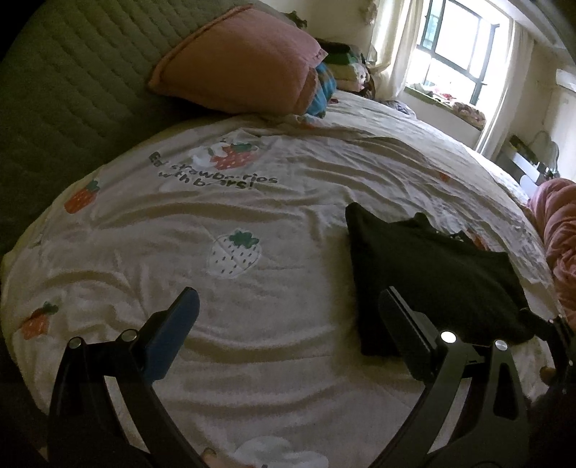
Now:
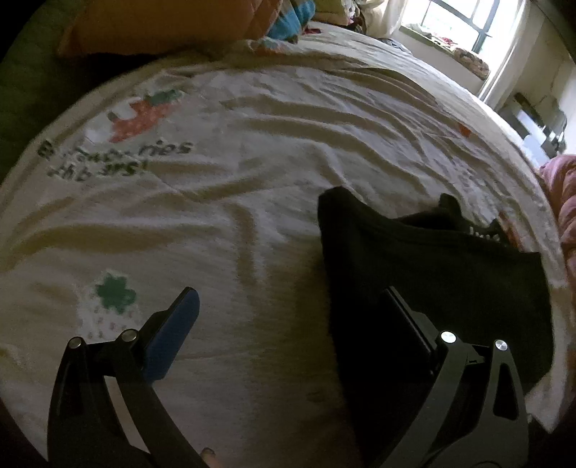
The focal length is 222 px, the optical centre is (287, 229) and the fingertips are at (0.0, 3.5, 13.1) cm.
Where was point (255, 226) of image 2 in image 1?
[318, 218]
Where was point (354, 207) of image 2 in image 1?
[361, 211]
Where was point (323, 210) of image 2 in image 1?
[349, 212]
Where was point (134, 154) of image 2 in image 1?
[239, 178]
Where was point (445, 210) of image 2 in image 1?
[416, 219]
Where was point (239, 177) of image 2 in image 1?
[307, 197]
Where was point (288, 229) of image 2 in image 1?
[332, 222]
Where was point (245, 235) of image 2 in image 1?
[313, 221]
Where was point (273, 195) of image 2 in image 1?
[324, 207]
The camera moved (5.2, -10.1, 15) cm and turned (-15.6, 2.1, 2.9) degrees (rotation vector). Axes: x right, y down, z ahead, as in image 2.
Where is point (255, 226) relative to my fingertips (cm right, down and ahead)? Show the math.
Match in image 1: (318, 218)
Lens distortion: small
With the camera's turn undone = (318, 218) rotated by (15.6, -2.1, -2.9) degrees = (309, 154)
Disparity in y = 154 - 226 = -72 px
Pixels from centre = 154 - 229 = -75 px
Depth = (focal length · move down - pixels from centre · move ahead) / disparity = (222 · (-10.1) - (-75) · 15) / (-72) = (-2242.2 - (-1125)) / (-72) = -1117.2 / (-72) = 15.5 cm
Right of the camera = (x - centre x) · depth / focal length = (255 - 287) · 15.5 / 222 = -2.2 cm
Down from the camera = (y - centre y) · depth / focal length = (226 - 229) · 15.5 / 222 = -0.2 cm
Offset = (right, down, depth) - fingertips = (-2.2, -0.2, 15.5) - (0.0, 3.5, 13.1) = (-2.2, -3.7, 2.4) cm
Between the fingers? no
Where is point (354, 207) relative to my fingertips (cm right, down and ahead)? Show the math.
Match in image 1: (361, 211)
Lens distortion: small
With the camera's turn undone = (361, 211) rotated by (15.6, -2.1, -2.9) degrees = (354, 144)
Disparity in y = 144 - 207 = -63 px
Pixels from centre = 144 - 229 = -85 px
Depth = (focal length · move down - pixels from centre · move ahead) / disparity = (222 · (-10.1) - (-85) · 15) / (-63) = (-2242.2 - (-1275)) / (-63) = -967.2 / (-63) = 15.4 cm
Right of the camera = (x - centre x) · depth / focal length = (354 - 287) · 15.4 / 222 = 4.6 cm
Down from the camera = (y - centre y) · depth / focal length = (207 - 229) · 15.4 / 222 = -1.5 cm
Offset = (right, down, depth) - fingertips = (4.6, -1.5, 15.4) - (0.0, 3.5, 13.1) = (4.6, -5.0, 2.3) cm
Between the fingers? no
